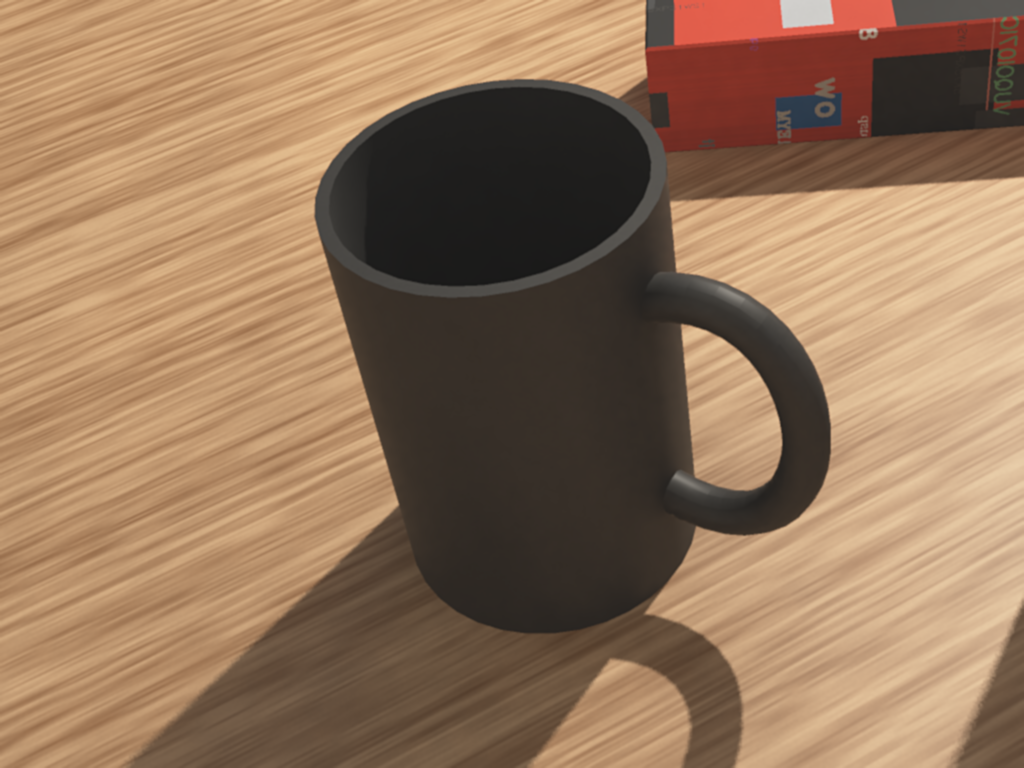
**Say the depth of the mug at pixel (548, 365). [mm]**
291 millimeters

**Going by depth from the camera, is the point at (614, 351) the nearer one relative to the point at (430, 277)? Reply YES or NO.**
YES

**I'm checking: the point at (975, 144) further than 310 millimeters from the camera? Reply YES or NO.**
YES

**In the actual world, the mug at pixel (548, 365) is how far from the point at (593, 557) in mm?**
59 millimeters

**How distant is the point at (701, 415) from the point at (975, 144) in mm?**
136 millimeters

